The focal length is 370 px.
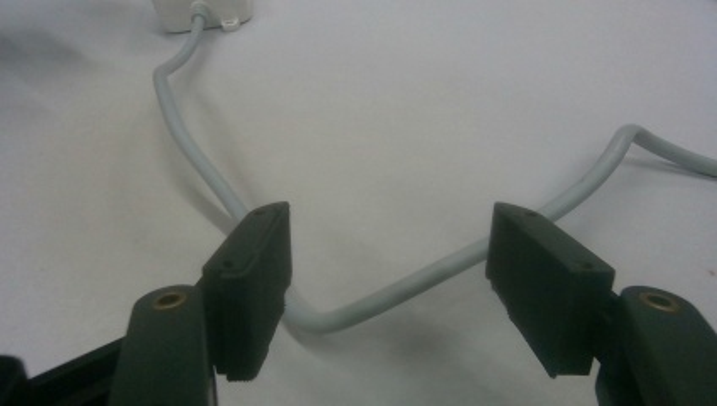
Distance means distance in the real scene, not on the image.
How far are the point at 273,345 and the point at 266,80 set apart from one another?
0.557ft

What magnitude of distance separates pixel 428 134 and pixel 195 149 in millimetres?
124

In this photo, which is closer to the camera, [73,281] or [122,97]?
[73,281]

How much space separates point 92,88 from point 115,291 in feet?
0.537

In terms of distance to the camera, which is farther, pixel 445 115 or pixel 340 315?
pixel 445 115

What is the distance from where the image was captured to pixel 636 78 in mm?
223

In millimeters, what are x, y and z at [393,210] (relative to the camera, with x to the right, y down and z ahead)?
(17, 3, 172)

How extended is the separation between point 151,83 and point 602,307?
0.272 m

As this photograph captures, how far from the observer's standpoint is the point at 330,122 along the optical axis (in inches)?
8.30

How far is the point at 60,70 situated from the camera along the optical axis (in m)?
0.259

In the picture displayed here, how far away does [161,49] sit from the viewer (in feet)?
0.883

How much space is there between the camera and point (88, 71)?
0.256 meters

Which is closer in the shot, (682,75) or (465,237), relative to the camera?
(465,237)

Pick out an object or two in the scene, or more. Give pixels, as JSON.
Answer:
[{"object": "cable", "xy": [364, 308]}]

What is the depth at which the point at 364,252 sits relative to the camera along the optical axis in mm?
160

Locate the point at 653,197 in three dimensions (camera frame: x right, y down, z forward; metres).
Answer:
(0.139, -0.003, 0.170)

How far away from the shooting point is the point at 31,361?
0.139m

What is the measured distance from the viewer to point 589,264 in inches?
2.74
